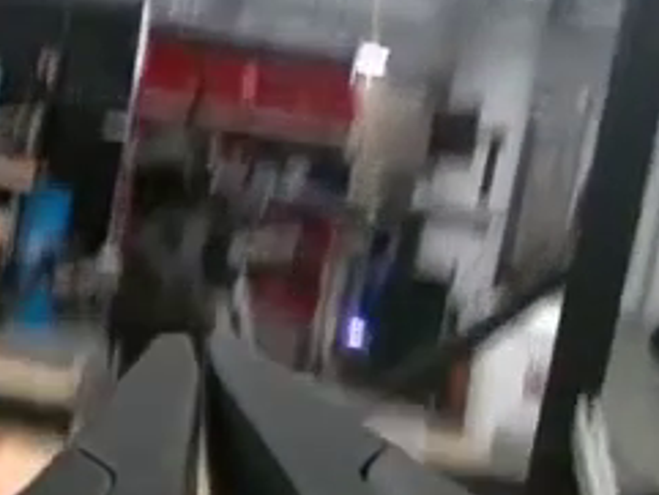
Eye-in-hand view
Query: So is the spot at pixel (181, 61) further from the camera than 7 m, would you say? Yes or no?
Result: No
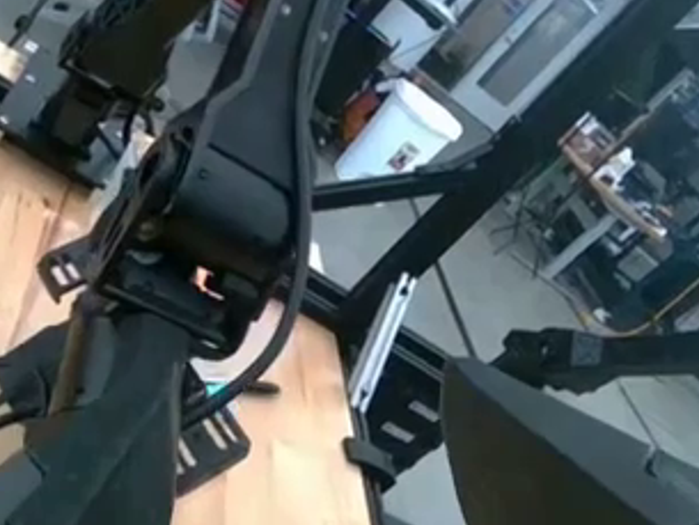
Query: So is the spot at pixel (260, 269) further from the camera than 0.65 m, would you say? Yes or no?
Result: No
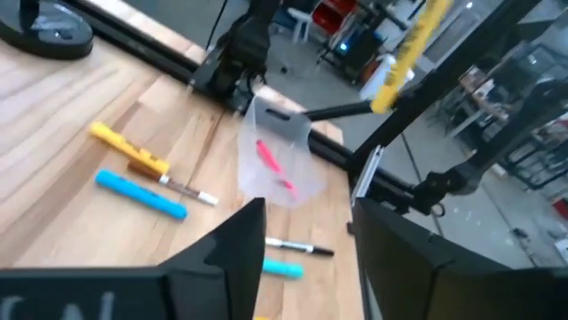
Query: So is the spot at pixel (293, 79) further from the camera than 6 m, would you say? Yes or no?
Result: No
